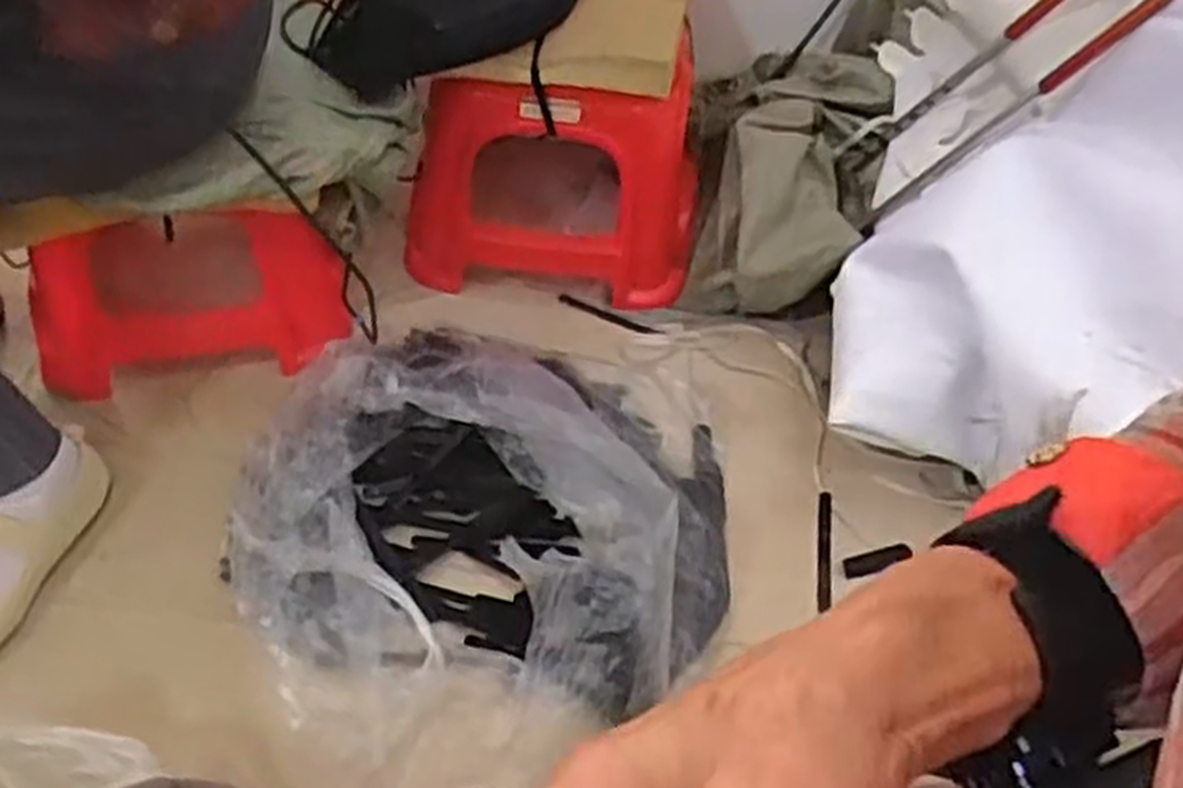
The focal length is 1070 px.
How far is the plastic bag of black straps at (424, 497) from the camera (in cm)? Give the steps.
Edge pixels: (241, 478), (729, 574)
Real size ≈ 41.1 cm
Size in pixels = √((729 − 241)² + (574 − 478)²) = 497 px
Distance = focal length × real size ÷ size in pixels = 1070 × 41.1 ÷ 497 = 88.5 cm
